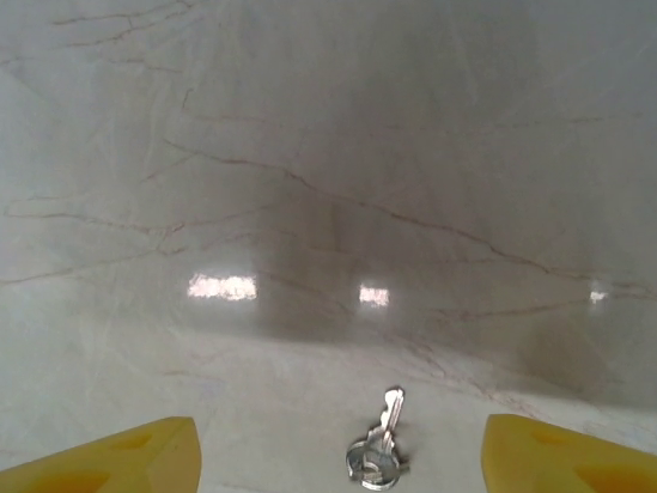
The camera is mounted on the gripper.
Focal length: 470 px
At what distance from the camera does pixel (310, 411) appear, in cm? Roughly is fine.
12 centimeters
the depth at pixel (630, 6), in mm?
75 millimeters
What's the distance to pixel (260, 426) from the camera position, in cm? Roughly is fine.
12 centimeters
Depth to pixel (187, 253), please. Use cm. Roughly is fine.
11 centimeters
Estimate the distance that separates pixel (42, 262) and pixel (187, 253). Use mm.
42 millimeters
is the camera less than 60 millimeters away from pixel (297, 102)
nope
